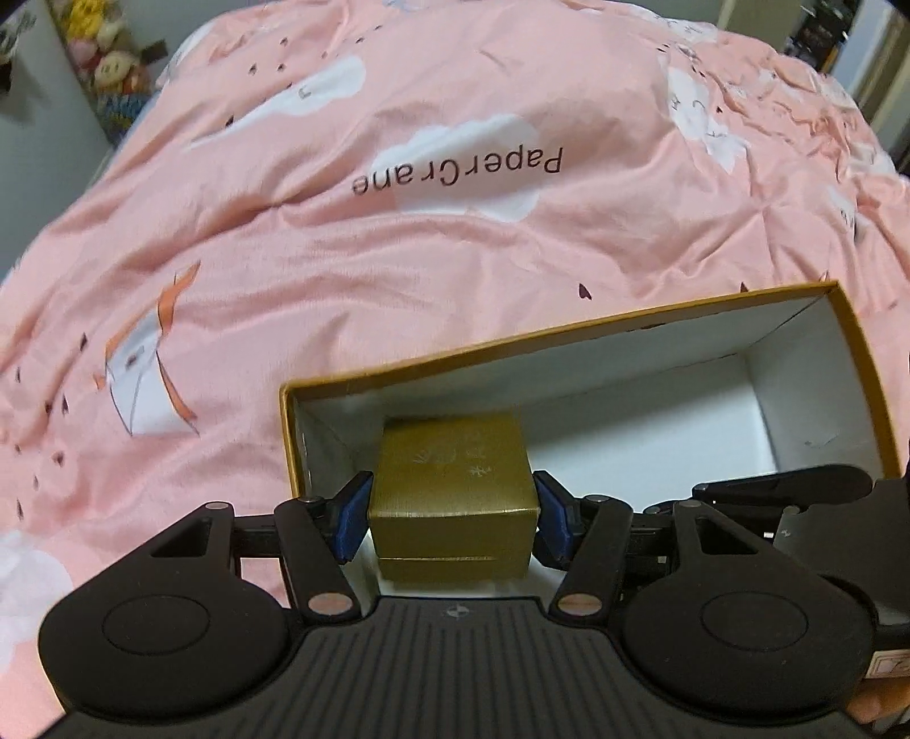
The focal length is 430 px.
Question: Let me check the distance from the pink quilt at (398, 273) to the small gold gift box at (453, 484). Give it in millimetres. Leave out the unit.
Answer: 183

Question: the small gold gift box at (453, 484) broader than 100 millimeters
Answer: No

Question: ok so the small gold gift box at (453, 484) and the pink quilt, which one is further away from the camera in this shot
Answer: pink quilt

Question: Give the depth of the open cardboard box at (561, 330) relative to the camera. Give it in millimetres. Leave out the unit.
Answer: 149

